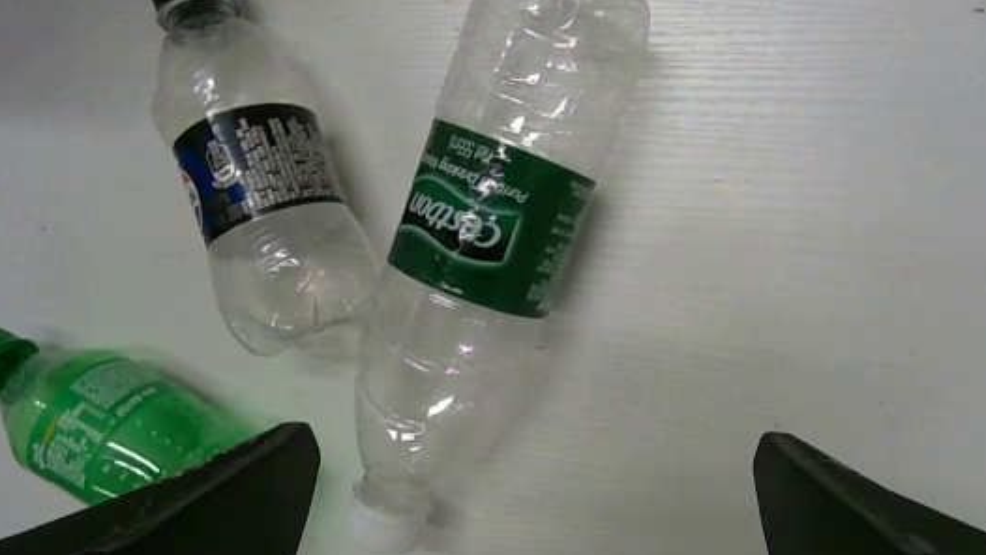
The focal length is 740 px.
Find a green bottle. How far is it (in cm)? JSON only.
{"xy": [100, 422], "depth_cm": 29.2}
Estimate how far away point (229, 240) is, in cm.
27.1
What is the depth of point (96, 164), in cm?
34.0
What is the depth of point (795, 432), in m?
0.297
